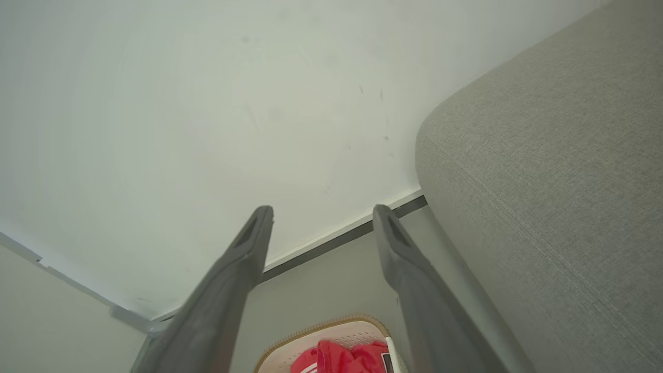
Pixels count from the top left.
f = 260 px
Which of the point at column 299, row 203 or the point at column 573, row 99 is the shorter distance from the camera? Answer: the point at column 573, row 99
Which of the point at column 253, row 353 or the point at column 413, row 251 is the shorter distance from the camera? Answer: the point at column 413, row 251
Which of the point at column 421, row 204 or the point at column 350, row 118 is the shorter distance from the camera? Answer: the point at column 350, row 118
Can you tell how far the point at column 188, row 178 is from the camera? Answer: roughly 0.634 m
I need the actual distance from the point at column 573, row 99 to the point at column 413, row 251, not the on-screen one. Answer: roughly 0.306 m
Please give distance of the point at column 350, row 118 from the point at column 253, row 353. Answer: roughly 0.679 m
